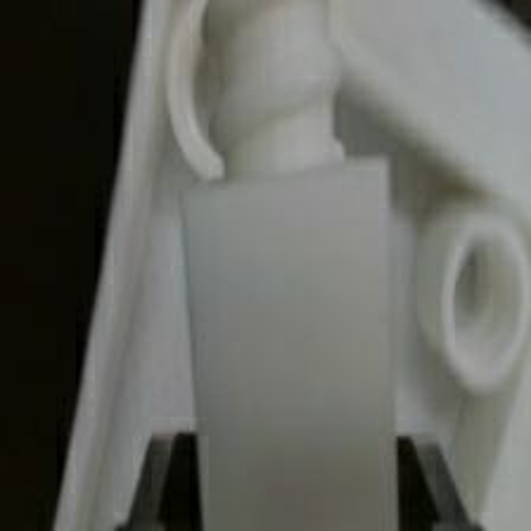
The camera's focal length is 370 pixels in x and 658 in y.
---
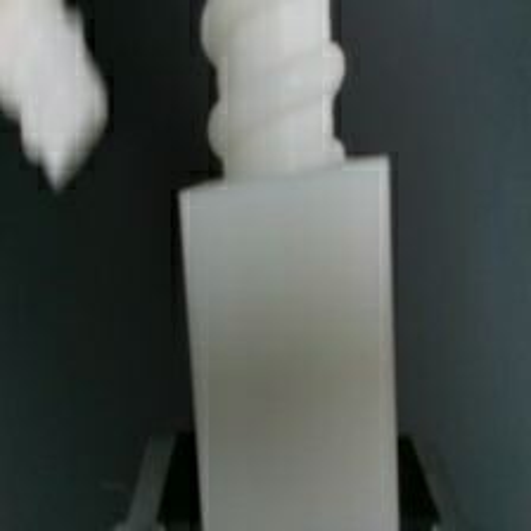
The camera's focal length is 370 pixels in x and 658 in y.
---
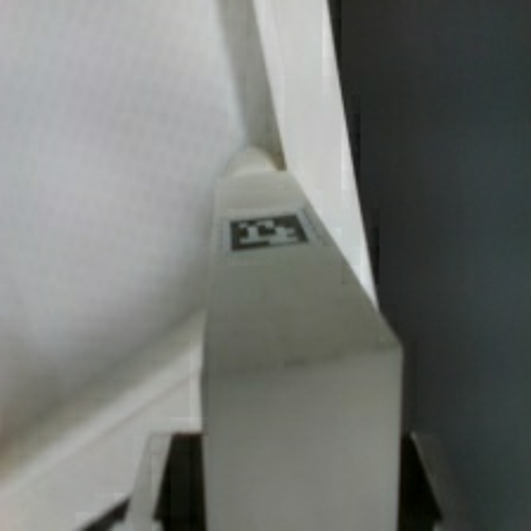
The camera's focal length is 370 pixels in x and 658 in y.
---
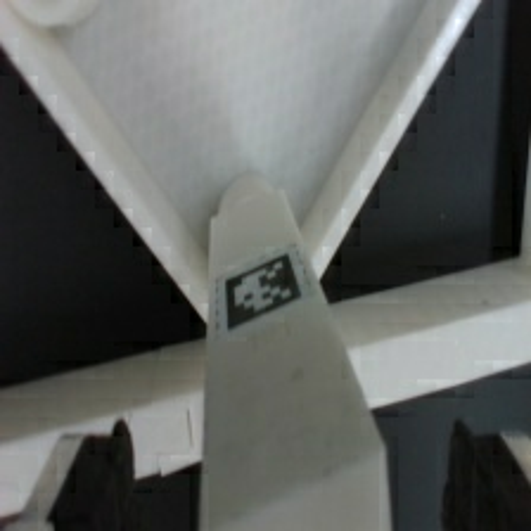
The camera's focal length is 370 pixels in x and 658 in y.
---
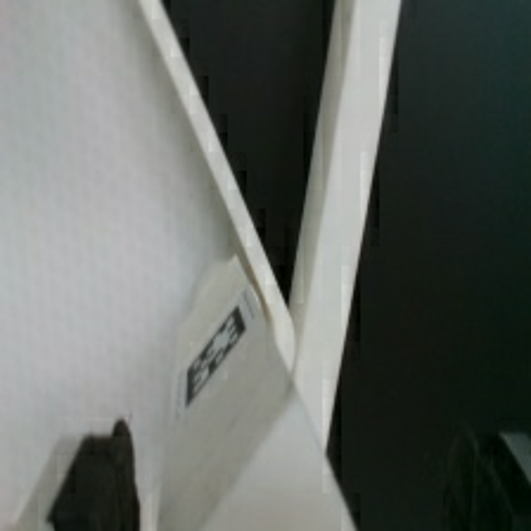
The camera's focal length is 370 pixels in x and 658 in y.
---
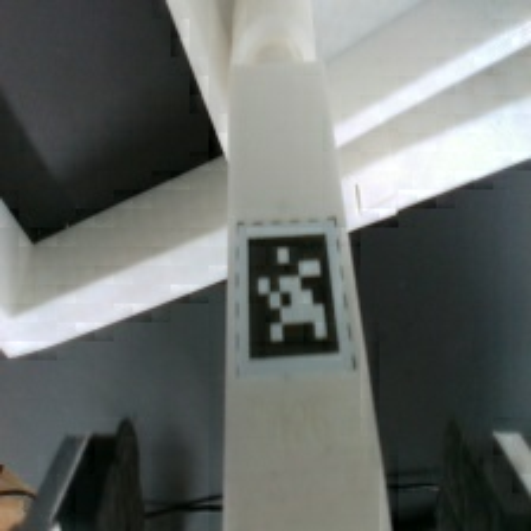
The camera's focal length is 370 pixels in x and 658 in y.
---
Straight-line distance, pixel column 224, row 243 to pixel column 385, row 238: 9.9 centimeters.
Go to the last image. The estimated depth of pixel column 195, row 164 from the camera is 19.7 centimeters.
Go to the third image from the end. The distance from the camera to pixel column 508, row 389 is 22.9 centimeters.
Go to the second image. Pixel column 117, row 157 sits 13.4 centimeters from the camera.
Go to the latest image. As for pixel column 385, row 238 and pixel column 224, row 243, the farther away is pixel column 385, row 238.
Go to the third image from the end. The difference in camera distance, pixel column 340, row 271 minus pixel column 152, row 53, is 3.5 centimeters.
